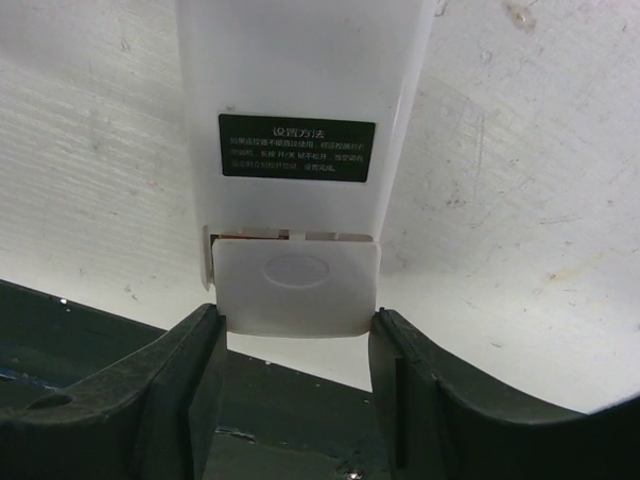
### How long is the dark sticker at 277,148, measured along its longest visible side? Measure in inches. Reply in plain English.
Roughly 1.4 inches.

